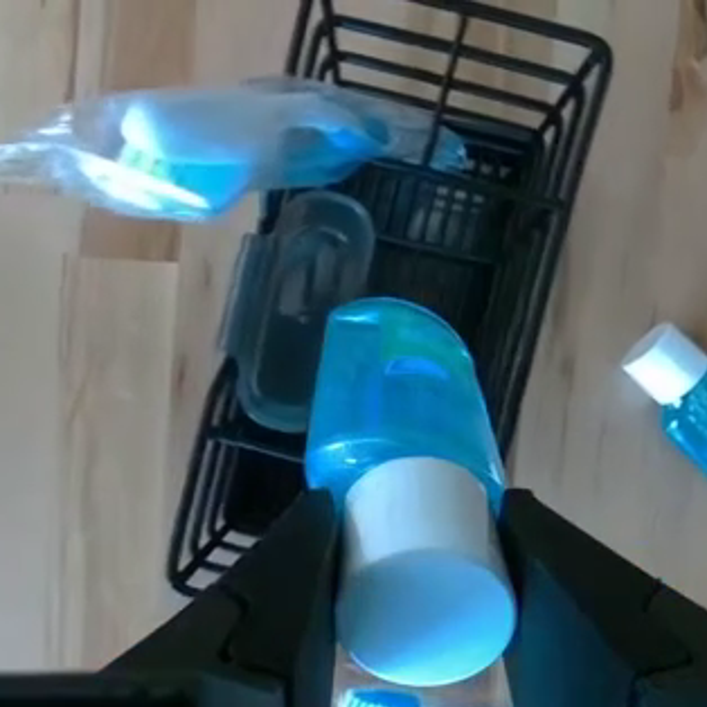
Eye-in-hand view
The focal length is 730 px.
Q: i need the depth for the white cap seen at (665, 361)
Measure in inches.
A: 9.9
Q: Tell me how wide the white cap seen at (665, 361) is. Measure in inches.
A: 0.9
